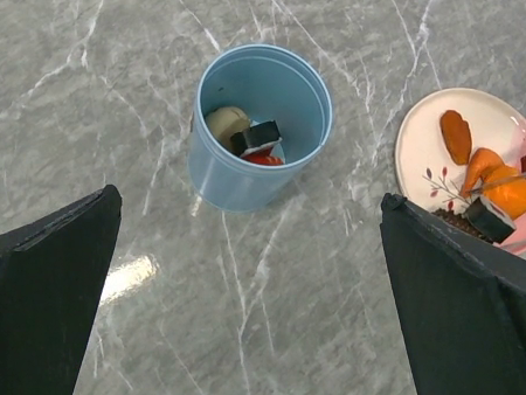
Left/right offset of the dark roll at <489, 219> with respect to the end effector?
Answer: 23.4 cm right
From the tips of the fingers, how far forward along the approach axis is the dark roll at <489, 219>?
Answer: About 16.5 cm
